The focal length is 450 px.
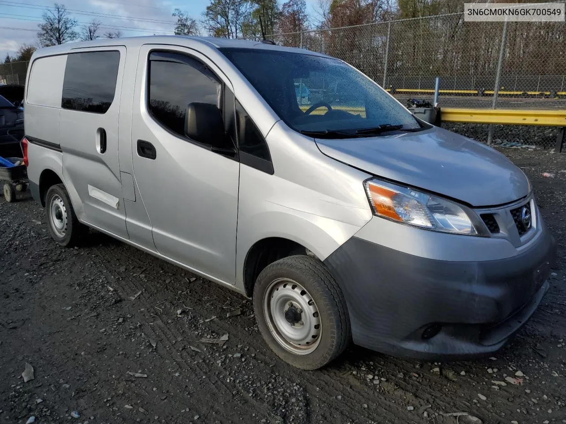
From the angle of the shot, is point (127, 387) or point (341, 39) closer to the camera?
point (127, 387)

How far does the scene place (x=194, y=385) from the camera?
8.87 feet

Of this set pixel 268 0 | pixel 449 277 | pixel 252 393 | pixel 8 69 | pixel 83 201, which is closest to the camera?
pixel 449 277

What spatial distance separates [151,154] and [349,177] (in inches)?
65.4

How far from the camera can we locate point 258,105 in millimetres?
2839

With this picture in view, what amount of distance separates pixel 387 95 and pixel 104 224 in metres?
2.81

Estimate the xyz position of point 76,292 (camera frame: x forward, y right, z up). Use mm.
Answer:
(3940, -1791, -702)

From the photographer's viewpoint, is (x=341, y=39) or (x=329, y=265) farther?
(x=341, y=39)

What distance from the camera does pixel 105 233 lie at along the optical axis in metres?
4.24

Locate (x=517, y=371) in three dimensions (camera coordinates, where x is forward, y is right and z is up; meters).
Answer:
(2.81, 1.45, -0.99)

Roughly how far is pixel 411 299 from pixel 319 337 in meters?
0.66

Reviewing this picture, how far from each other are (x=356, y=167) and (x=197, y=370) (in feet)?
5.23

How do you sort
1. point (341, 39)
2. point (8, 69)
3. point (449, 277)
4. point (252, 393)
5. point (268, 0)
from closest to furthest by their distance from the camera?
point (449, 277) < point (252, 393) < point (341, 39) < point (8, 69) < point (268, 0)

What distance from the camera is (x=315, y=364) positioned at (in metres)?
2.73

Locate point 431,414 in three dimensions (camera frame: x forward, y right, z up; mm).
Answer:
(2450, 802, -1094)

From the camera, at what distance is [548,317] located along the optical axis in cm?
341

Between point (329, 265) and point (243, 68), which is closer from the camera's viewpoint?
point (329, 265)

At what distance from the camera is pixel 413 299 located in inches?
90.0

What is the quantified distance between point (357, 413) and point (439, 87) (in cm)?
951

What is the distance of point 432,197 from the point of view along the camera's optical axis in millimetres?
2367

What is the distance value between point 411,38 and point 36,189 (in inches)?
342

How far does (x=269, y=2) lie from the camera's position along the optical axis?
46209 millimetres

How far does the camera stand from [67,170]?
4424mm
